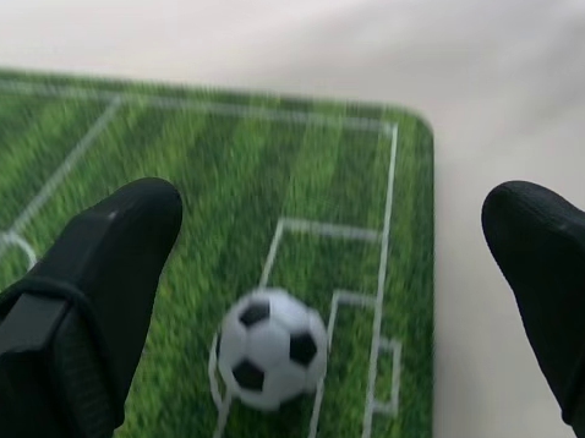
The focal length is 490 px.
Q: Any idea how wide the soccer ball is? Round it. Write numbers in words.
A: One inch
